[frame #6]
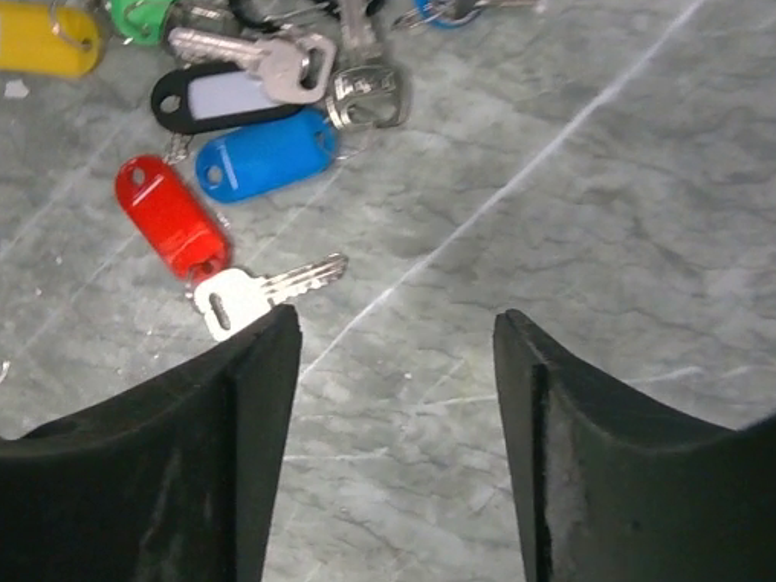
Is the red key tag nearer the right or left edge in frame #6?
left
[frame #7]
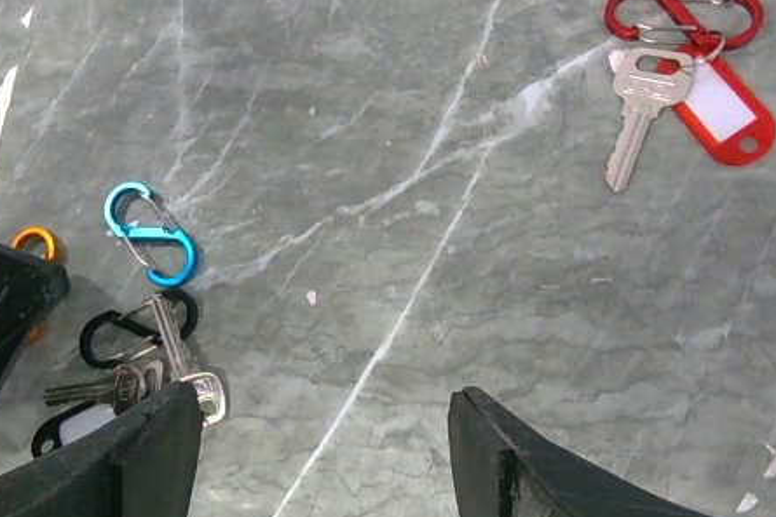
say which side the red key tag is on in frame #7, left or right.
right
